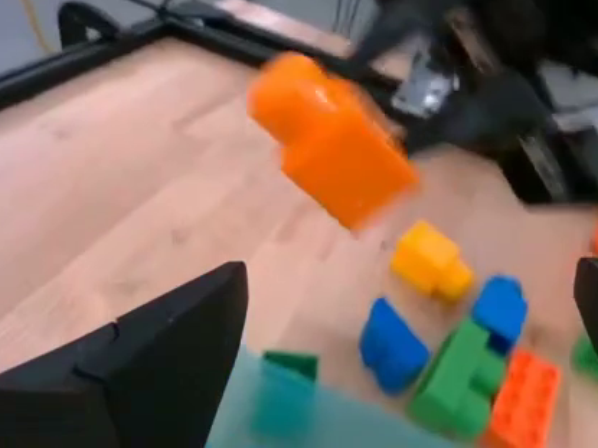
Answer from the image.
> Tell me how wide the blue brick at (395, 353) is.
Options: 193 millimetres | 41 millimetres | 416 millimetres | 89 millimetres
41 millimetres
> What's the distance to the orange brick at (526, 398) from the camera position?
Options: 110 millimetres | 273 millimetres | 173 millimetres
273 millimetres
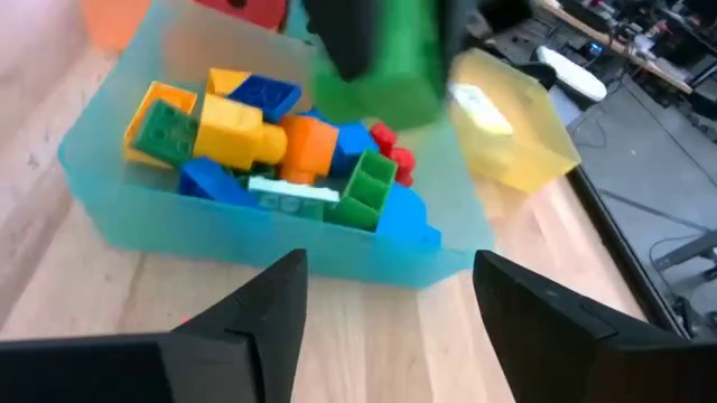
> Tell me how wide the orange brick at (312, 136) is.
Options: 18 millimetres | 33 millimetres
33 millimetres
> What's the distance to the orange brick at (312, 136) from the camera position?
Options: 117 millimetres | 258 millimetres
258 millimetres
